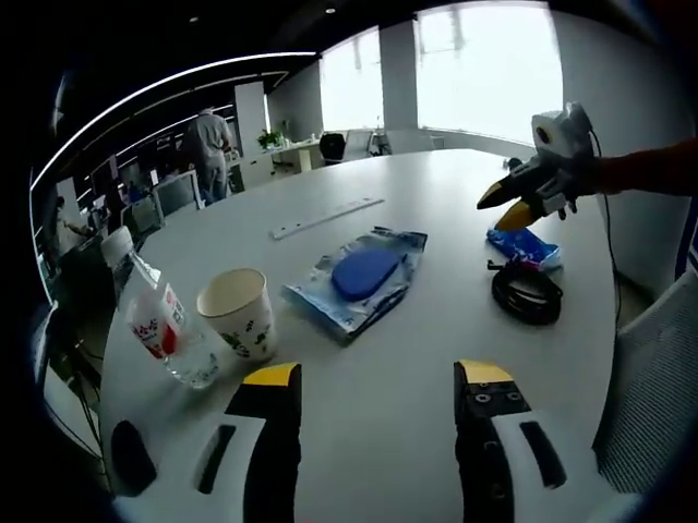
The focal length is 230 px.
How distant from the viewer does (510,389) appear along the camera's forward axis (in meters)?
0.074

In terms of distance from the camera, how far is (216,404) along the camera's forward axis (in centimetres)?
16.2

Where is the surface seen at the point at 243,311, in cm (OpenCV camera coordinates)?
(-10.4, 3.5, 16.8)

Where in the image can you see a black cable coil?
(527,292)

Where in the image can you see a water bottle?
(153, 316)

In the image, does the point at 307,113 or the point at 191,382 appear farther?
the point at 307,113

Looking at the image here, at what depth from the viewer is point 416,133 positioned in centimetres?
151.7

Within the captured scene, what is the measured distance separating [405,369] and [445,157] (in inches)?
50.68

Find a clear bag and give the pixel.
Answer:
(334, 312)

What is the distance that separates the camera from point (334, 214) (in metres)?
0.514

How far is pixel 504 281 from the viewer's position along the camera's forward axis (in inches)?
10.89

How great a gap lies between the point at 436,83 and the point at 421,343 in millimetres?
2915

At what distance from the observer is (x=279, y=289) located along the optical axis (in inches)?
12.11

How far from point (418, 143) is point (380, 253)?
60.31 inches

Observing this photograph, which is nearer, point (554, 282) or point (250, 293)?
point (250, 293)

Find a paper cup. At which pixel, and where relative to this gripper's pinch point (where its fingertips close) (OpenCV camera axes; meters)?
(238, 313), offset (-0.105, -0.014, 0.040)

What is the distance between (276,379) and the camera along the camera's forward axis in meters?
0.093

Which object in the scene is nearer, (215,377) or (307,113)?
(215,377)

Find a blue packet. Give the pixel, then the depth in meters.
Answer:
(526, 247), 0.333 meters

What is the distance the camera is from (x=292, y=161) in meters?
4.175

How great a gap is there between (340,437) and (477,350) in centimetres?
15.6

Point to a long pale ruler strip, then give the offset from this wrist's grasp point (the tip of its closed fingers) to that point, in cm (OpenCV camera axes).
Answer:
[327,217], offset (-9.2, -16.5, 37.8)

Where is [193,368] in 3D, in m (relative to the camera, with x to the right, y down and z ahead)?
(-0.173, 0.099, 0.161)
